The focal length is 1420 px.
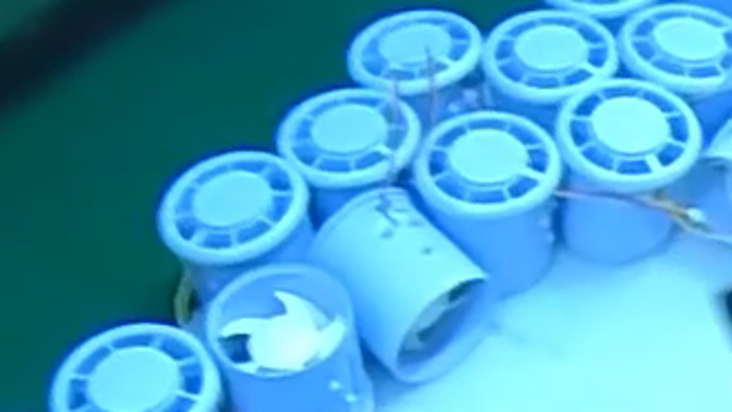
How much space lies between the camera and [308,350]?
512mm

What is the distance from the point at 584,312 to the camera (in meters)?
0.566

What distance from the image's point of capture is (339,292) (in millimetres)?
517

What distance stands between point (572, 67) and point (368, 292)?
13.6cm

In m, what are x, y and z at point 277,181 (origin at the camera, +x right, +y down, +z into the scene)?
(-0.034, -0.009, 0.554)

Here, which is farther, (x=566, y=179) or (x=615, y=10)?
(x=615, y=10)

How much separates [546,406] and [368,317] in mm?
79

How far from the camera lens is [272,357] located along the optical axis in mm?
514

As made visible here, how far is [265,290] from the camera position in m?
0.526

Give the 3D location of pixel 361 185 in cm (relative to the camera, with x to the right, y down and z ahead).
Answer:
(-0.2, -0.8, 55.9)

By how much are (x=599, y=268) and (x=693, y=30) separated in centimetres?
11.0

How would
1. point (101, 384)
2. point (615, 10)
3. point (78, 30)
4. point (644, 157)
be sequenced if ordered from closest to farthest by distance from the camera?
point (101, 384), point (644, 157), point (615, 10), point (78, 30)

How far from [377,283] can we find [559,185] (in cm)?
8.3

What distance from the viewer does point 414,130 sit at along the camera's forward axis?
1.868ft

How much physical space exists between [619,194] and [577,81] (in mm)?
56

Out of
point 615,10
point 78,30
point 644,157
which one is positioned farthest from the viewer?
point 78,30

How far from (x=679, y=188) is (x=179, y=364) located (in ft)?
0.693

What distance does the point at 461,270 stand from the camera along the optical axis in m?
0.529

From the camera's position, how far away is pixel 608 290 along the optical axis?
57.1 centimetres

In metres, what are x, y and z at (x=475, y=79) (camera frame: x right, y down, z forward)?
(0.046, -0.054, 0.599)

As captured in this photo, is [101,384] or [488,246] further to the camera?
[488,246]

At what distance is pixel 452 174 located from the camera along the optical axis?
21.54 inches

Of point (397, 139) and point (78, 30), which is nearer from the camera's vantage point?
point (397, 139)
